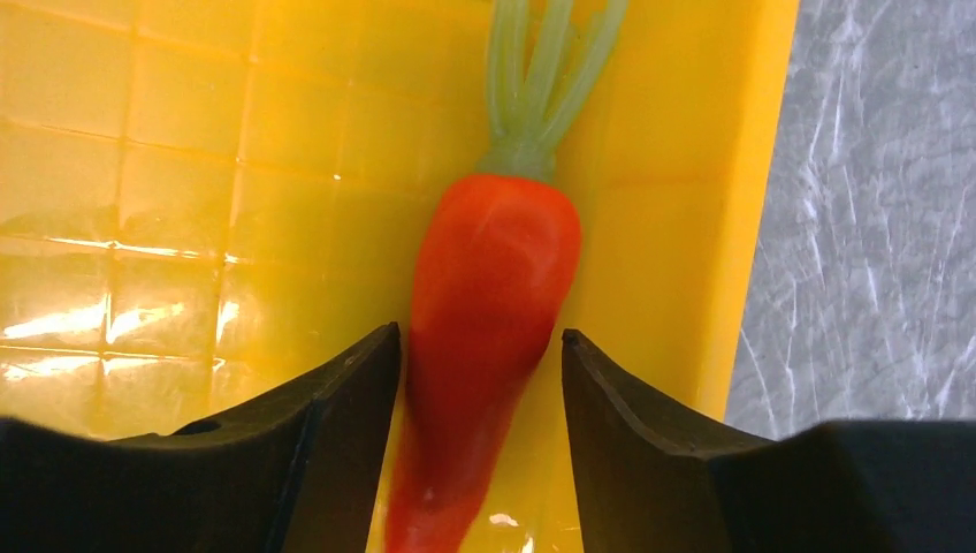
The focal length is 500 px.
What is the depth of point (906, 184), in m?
0.226
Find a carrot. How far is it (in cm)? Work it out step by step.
Location: (500, 248)
Edge pixels: (421, 251), (566, 294)
Apparent size = √((566 - 421)² + (294 - 251)²) = 151 px
Physical size ≈ 4.1 cm
Distance = focal length · physical size / apparent size = 500 · 4.1 / 151 = 13.6 cm
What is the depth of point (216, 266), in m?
0.136
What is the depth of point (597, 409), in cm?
9.2
